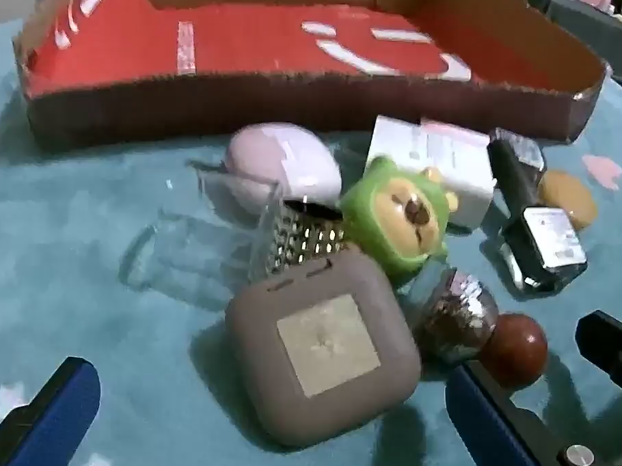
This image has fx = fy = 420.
Q: Does the brown compact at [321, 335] have a width smaller than 0.08 meters? Reply YES or NO.
A: YES
Q: Answer up or down. In the frame, which way is the brown compact from the green bear toy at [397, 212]?
A: down
